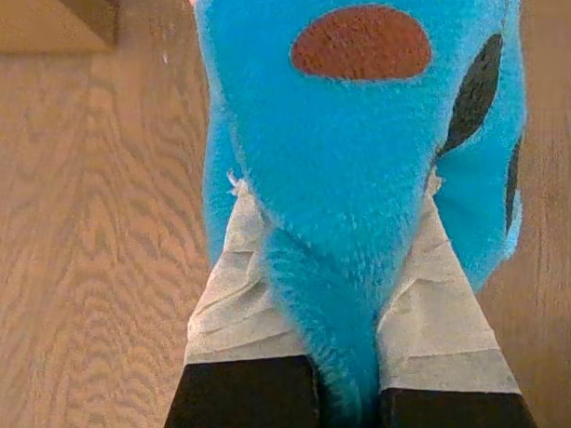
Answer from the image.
[INFO] estimated depth of the point at 83,367: 61.0 centimetres
[INFO] the point at 27,210 range from camera: 61.7 centimetres
[INFO] the point at 102,271 distance from the point at 25,226: 9.4 centimetres
[INFO] distance camera to the point at 88,344: 61.0 centimetres
